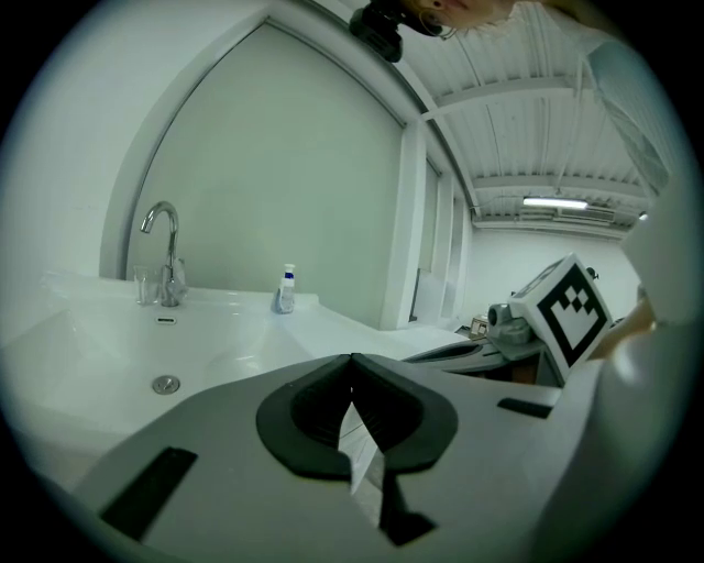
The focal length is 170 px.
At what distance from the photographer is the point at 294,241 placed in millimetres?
739

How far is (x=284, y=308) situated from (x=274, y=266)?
27.2cm

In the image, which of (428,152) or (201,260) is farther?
(428,152)

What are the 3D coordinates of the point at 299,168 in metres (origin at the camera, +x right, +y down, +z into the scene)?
(-0.241, -0.531, 0.695)

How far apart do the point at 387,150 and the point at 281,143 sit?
36.42 inches

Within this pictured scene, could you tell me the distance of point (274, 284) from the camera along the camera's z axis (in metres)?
0.698

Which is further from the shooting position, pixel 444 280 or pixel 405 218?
pixel 444 280

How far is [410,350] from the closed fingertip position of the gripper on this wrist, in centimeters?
28.5

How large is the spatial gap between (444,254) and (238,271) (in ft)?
6.724

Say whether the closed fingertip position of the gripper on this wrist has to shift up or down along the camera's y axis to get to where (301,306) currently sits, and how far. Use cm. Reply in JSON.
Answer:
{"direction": "down", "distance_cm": 4.9}

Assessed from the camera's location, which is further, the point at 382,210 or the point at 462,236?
the point at 462,236

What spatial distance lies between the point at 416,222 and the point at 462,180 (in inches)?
72.42

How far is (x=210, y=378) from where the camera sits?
0.281 m

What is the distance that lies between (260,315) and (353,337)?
290mm

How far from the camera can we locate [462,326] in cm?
306.3

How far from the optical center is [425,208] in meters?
1.687

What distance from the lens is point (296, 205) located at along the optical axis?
71.9cm

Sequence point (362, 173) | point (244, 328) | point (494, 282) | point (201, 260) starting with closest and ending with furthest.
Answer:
point (244, 328) → point (201, 260) → point (362, 173) → point (494, 282)

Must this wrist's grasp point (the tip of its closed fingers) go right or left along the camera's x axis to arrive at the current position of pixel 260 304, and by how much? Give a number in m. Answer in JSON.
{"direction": "left", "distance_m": 0.302}

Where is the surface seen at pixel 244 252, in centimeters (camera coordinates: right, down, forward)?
(-41.9, -10.6, 59.4)

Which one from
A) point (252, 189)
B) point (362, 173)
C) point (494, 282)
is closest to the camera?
point (252, 189)

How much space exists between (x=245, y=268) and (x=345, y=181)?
0.725 m

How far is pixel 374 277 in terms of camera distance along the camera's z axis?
1.191 metres

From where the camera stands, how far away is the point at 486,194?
2277mm

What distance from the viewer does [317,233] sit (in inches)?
32.29

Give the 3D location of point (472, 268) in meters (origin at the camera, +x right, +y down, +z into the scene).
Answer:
(2.591, -0.214, 3.048)

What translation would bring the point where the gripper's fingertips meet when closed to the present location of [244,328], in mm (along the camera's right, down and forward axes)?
(-291, 80, 285)
